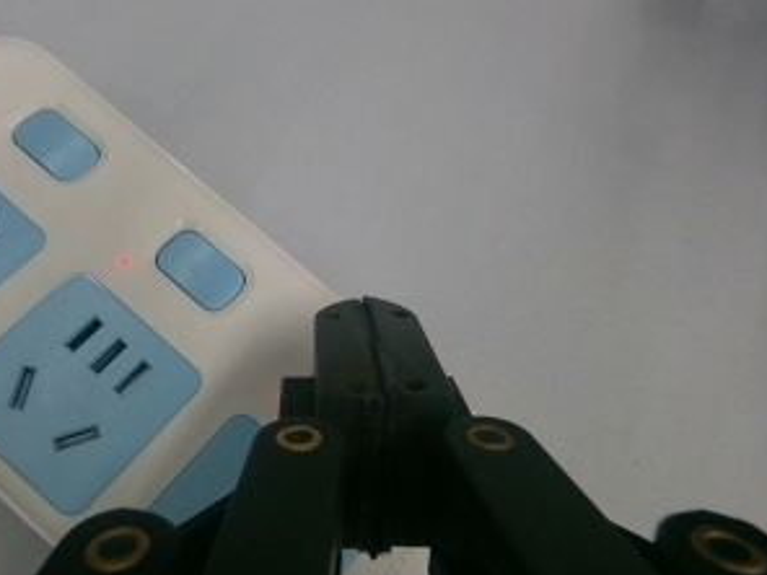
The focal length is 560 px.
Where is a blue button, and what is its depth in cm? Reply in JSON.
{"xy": [55, 143], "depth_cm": 11.9}
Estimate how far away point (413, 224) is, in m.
0.162
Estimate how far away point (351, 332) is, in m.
0.092
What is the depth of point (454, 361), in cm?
15.0
